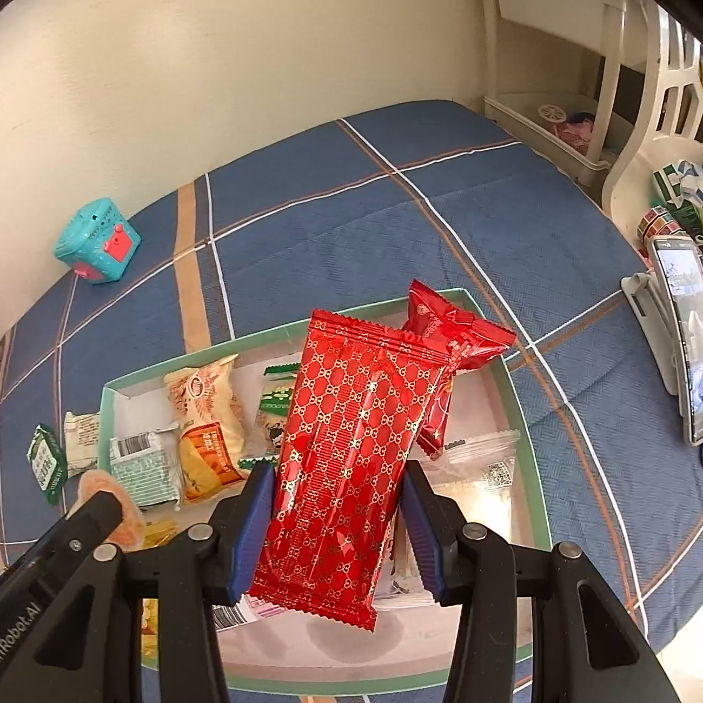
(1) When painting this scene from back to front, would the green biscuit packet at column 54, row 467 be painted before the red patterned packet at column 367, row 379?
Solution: yes
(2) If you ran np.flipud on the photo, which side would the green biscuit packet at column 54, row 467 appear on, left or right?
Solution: left
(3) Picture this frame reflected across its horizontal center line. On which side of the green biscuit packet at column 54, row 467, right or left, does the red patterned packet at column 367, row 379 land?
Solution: right
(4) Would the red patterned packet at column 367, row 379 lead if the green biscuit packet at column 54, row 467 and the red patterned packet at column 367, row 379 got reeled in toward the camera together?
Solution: yes
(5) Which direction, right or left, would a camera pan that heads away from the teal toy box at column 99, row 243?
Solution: right
